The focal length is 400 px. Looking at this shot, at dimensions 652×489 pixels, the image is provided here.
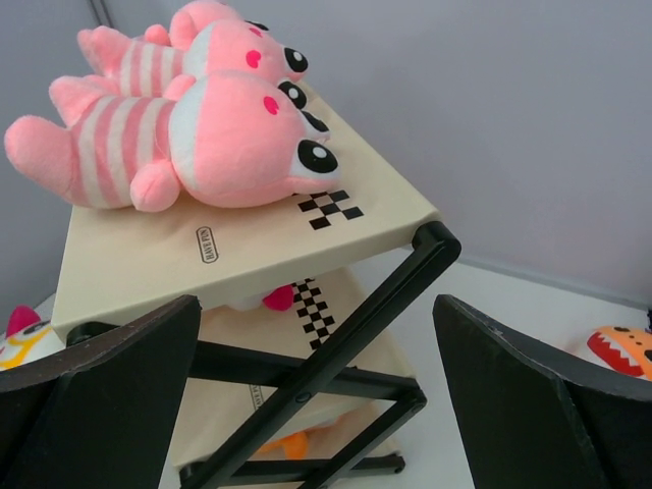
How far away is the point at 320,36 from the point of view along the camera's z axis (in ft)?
2.275

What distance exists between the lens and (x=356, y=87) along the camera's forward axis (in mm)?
726

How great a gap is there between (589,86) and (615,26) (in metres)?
0.076

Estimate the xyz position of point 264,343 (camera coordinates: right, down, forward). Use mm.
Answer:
(-68, 106, 441)

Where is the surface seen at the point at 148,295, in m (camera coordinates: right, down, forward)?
(-0.100, 0.027, 0.224)

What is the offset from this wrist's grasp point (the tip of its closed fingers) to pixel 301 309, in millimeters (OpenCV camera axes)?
(-26, 53, 326)

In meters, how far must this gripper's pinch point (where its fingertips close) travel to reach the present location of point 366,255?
0.117

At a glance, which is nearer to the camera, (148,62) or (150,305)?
(150,305)

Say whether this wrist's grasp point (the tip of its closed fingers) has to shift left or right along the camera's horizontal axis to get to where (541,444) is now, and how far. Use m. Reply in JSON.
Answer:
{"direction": "right", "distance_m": 0.046}

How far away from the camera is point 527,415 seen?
0.083 m

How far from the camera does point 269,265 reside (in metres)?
0.240

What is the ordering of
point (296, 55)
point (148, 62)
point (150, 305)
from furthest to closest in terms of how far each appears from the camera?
point (296, 55)
point (148, 62)
point (150, 305)

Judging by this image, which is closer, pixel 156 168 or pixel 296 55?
pixel 156 168

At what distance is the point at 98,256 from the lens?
0.252 meters

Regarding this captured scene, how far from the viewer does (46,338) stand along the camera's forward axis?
311 millimetres

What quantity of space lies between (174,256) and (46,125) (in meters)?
0.107

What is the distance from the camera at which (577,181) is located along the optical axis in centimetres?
66.1

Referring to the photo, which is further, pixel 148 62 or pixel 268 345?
pixel 268 345

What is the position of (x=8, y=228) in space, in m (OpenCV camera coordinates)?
(-0.645, -0.039, 0.802)

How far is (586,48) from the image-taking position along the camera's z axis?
54.5cm

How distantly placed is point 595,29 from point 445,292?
470mm

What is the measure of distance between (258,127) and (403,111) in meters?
0.537

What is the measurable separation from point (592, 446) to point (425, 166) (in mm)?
742

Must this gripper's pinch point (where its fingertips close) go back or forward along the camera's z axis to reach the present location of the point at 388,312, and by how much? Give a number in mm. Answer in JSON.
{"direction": "forward", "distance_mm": 118}

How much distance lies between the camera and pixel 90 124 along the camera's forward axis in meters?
0.254

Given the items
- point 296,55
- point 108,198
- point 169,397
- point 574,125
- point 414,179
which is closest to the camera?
point 169,397

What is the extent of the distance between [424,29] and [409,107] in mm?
129
